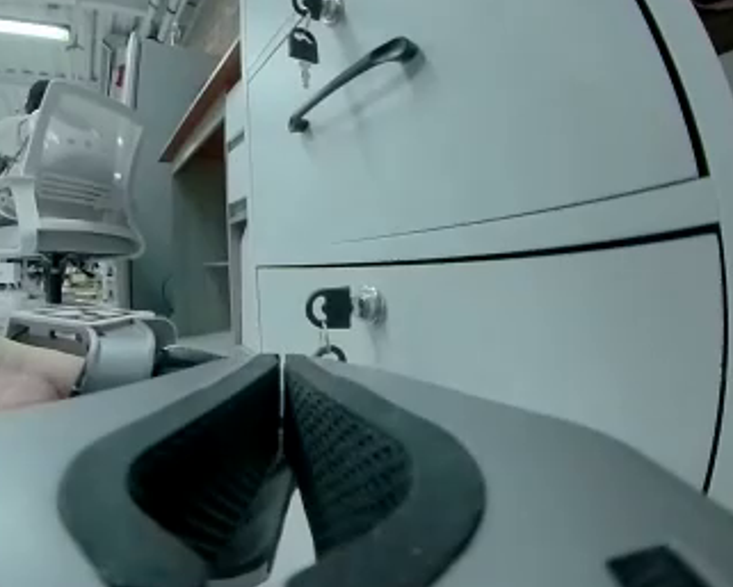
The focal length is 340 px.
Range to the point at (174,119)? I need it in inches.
About 53.5 inches from the camera.
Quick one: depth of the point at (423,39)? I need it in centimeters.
The depth is 13.3 centimeters.
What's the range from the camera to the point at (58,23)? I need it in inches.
It's roughly 64.9 inches from the lens.
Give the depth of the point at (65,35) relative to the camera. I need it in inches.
Roughly 69.6 inches.
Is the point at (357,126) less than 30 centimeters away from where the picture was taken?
yes
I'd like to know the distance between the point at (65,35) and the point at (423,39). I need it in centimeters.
About 387.9 centimeters, straight-line.
